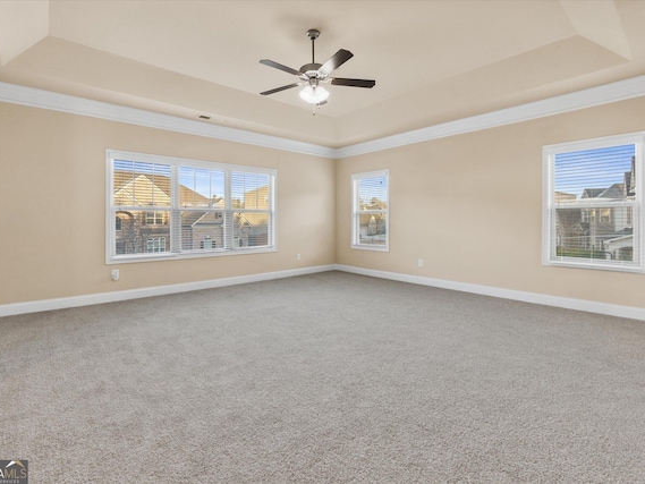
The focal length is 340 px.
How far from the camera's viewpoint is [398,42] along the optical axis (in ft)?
12.3

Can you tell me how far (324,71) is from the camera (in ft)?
11.0

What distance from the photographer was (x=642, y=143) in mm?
3919

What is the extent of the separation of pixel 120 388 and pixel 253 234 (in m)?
4.27

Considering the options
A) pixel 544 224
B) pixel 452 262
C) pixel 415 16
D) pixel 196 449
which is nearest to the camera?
pixel 196 449

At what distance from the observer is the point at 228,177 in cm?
599

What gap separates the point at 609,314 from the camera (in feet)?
13.7

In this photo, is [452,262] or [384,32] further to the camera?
[452,262]

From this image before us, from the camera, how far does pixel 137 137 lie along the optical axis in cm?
494

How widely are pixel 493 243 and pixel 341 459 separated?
4462 mm

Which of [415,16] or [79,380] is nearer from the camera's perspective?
[79,380]

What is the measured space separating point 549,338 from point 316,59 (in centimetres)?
394

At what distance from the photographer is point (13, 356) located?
2.85m

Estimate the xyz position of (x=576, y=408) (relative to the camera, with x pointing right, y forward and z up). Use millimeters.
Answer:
(1547, 2105, -1016)

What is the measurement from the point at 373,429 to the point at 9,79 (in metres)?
5.17

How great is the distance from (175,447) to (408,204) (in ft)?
17.8

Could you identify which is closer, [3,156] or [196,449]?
[196,449]

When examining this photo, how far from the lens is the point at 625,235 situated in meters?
4.13

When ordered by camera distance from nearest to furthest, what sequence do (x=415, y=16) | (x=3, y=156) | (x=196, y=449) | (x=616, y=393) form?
(x=196, y=449) < (x=616, y=393) < (x=415, y=16) < (x=3, y=156)

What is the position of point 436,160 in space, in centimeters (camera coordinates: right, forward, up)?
(195, 587, 139)

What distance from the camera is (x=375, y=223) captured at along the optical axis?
703cm

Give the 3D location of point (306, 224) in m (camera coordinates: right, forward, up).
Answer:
(-0.34, 7.16, 0.36)

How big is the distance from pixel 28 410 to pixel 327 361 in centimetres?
196
